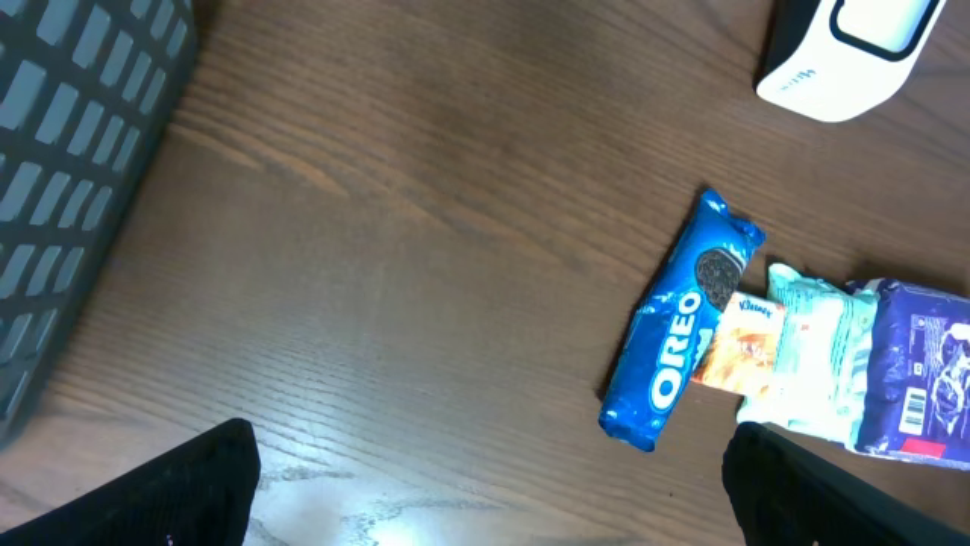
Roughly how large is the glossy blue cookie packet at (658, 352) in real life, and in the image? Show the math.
True size ≈ 18.5 cm
Opposite edges: (614, 437), (731, 216)
Size in pixels = √((731 - 614)² + (437 - 216)²) = 250 px
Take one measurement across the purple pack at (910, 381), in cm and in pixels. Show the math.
True size ≈ 12.7 cm
Opposite edges: (910, 284), (910, 460)
Size in pixels = 460 - 284 = 176 px
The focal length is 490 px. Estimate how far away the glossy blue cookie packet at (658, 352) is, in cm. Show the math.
Distance = focal length × true size / size in pixels = 490 × 18.5 / 250 = 36.3 cm
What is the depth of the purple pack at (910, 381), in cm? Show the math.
Distance = focal length × true size / size in pixels = 490 × 12.7 / 176 = 35.4 cm
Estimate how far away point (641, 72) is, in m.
0.380
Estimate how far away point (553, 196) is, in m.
0.369
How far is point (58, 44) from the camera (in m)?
0.193
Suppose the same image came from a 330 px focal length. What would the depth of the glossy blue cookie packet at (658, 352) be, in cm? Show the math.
Distance = focal length × true size / size in pixels = 330 × 18.5 / 250 = 24.4 cm
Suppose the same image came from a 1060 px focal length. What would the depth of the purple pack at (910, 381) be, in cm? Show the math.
Distance = focal length × true size / size in pixels = 1060 × 12.7 / 176 = 76.5 cm
